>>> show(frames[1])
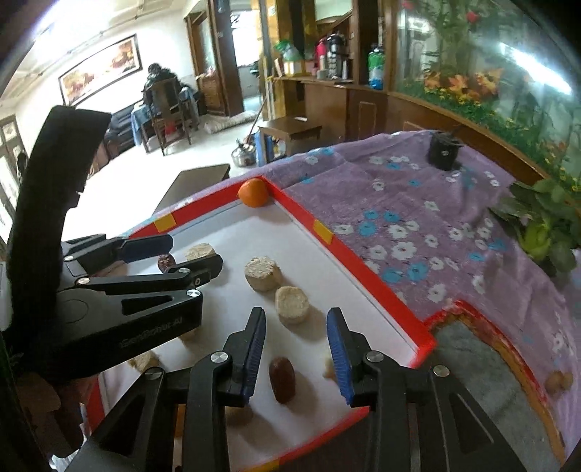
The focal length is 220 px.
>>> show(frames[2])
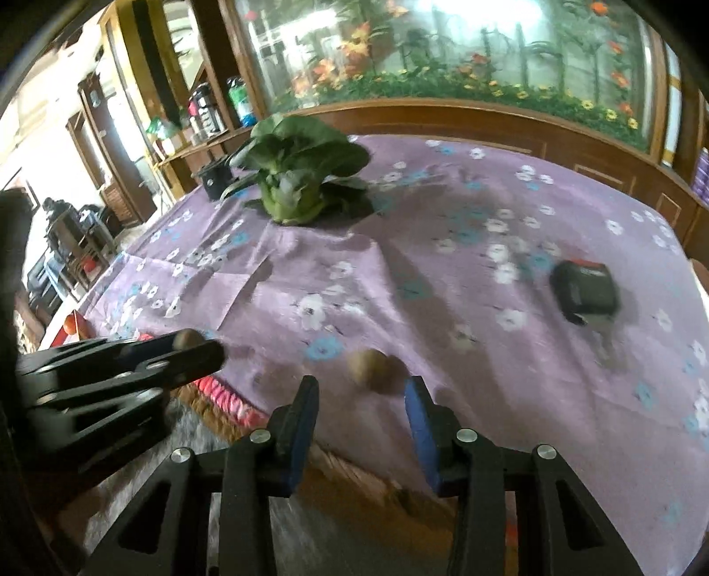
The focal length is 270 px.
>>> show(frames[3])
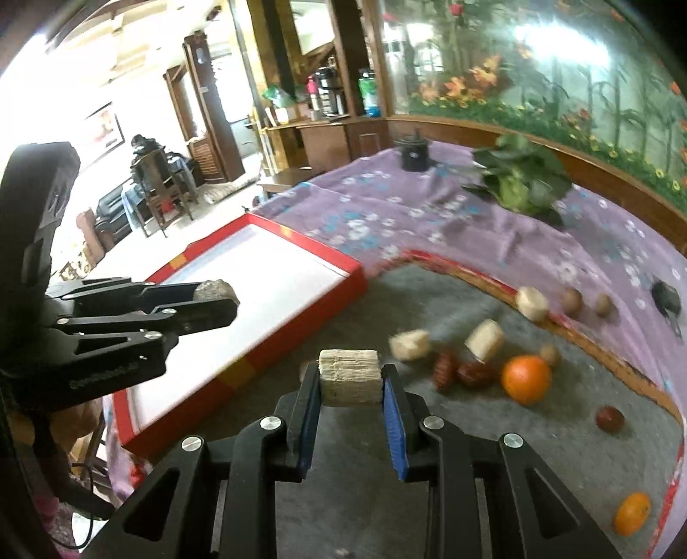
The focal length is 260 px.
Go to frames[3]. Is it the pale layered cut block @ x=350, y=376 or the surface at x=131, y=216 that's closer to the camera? pale layered cut block @ x=350, y=376
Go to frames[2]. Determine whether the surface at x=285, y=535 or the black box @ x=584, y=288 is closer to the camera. surface at x=285, y=535
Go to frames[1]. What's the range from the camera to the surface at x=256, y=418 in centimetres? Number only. 12.1
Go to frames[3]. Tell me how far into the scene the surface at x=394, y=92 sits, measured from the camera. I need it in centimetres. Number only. 109.5
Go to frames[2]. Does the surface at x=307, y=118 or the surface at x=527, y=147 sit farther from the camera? surface at x=527, y=147
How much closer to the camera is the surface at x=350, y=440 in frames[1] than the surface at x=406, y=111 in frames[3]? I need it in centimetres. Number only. 102.5
